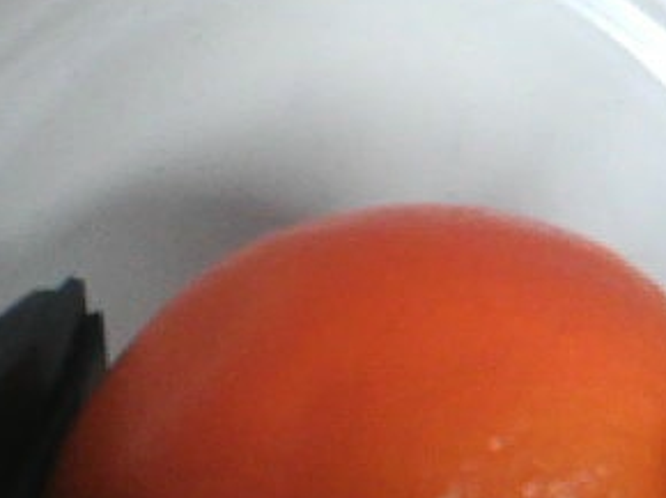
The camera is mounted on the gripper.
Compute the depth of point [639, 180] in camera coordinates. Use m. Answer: About 0.194 meters.
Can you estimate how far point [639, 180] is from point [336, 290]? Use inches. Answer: About 4.5 inches.
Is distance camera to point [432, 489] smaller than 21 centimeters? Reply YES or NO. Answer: YES.
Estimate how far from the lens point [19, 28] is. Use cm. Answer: About 16.1 centimeters.
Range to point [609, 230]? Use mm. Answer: About 192 millimeters.
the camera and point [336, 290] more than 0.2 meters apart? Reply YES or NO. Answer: NO.
